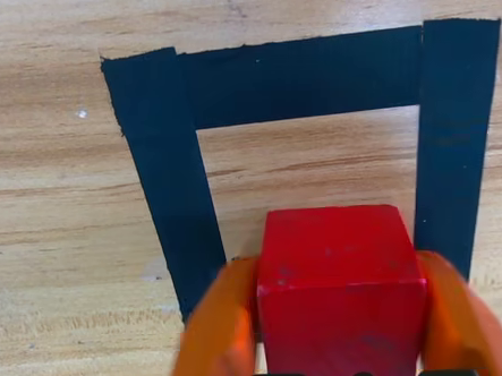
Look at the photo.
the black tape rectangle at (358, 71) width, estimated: 0.8 inches.
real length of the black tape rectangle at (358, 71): 2.4 inches.
